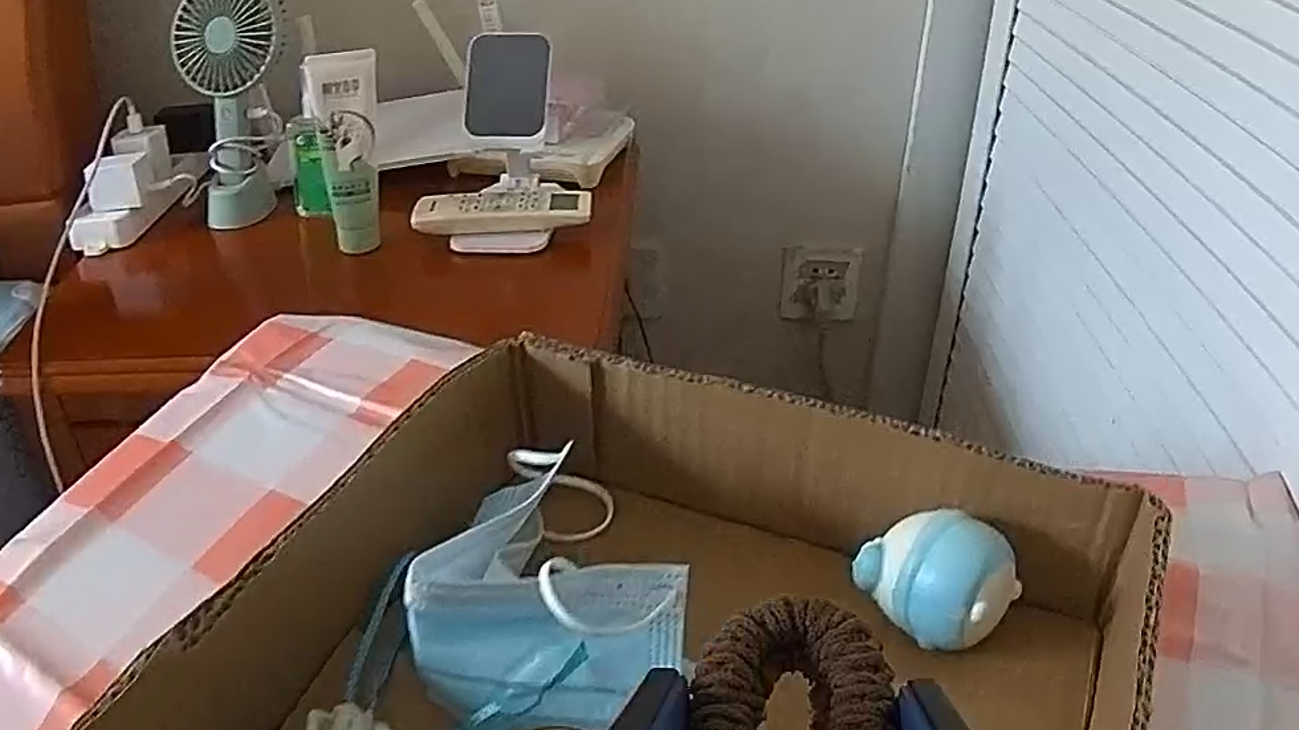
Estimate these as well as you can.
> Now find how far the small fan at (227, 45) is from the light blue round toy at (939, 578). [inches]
28.0 inches
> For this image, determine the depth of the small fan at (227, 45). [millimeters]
647 millimeters
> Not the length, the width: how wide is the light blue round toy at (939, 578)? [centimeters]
4.8 centimeters
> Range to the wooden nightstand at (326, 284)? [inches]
25.7 inches
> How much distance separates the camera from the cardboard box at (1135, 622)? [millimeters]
291 millimeters
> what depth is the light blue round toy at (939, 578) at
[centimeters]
31.8 centimeters
